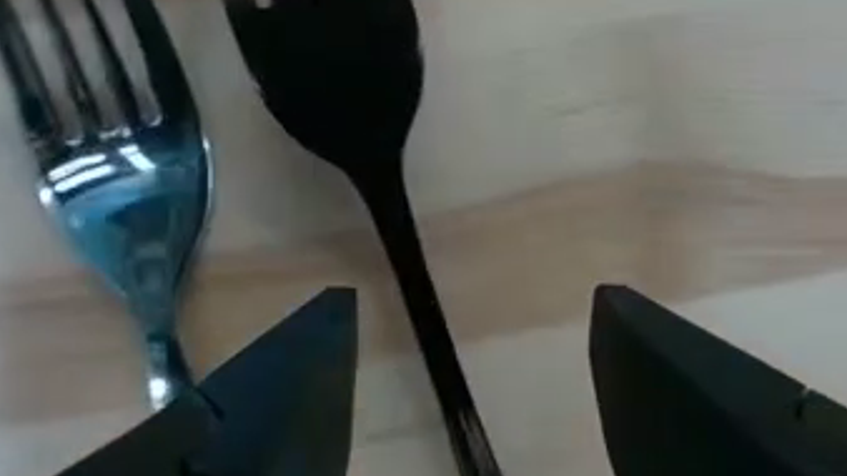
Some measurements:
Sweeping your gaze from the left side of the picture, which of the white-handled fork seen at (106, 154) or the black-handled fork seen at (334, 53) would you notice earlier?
the white-handled fork
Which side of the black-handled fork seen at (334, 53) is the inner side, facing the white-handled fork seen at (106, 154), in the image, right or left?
left
